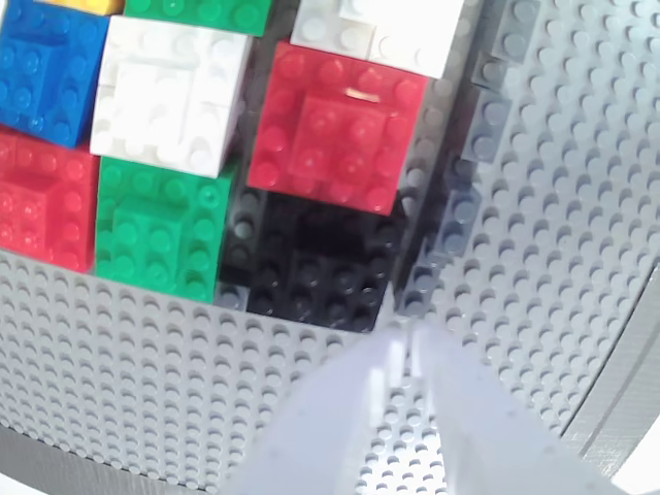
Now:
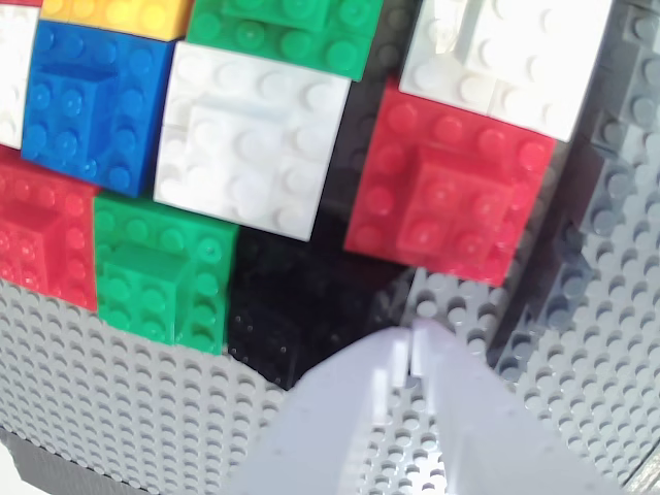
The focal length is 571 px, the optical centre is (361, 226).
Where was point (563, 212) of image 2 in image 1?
[451, 149]
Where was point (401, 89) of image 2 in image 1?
[291, 41]
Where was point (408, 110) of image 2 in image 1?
[297, 59]
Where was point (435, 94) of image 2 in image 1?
[319, 43]
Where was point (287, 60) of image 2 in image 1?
[197, 23]
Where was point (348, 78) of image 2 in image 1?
[248, 34]
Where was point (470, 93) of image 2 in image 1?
[350, 41]
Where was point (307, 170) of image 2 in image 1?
[214, 114]
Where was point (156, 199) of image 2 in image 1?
[92, 149]
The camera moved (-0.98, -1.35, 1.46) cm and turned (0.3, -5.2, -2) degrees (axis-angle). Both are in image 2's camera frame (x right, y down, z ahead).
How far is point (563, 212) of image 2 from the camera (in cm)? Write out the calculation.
Match in image 1: (451, 149)
Lens distortion: too large to triangulate
Estimated depth ≈ 11.5 cm
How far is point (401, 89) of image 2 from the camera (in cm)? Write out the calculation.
Match in image 1: (291, 41)
Lens distortion: too large to triangulate
Estimated depth ≈ 9.3 cm
